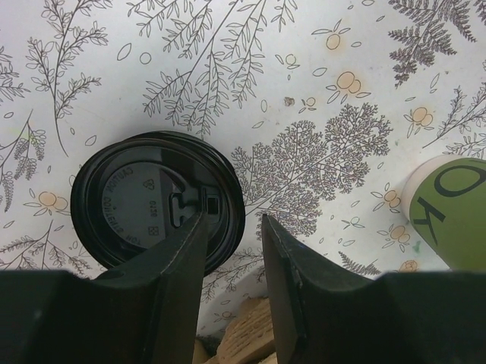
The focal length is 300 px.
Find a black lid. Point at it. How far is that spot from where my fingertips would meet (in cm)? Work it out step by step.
Where the fingertips would meet: at (234, 220), depth ≈ 14.9 cm
Black lid: at (137, 189), depth ≈ 17.0 cm
Ahead = object depth - fingertip depth = 17.0 - 14.9 = 2.1 cm
Right of the fingertips ≈ -5.5 cm
Down from the fingertips ≈ -1.5 cm
Distance = √(ahead² + right² + down²) = √(2.1² + (-5.5)² + (-1.5)²) = 6.1 cm
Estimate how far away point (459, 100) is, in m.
0.197
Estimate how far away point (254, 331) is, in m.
0.187
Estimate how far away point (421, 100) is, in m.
0.194
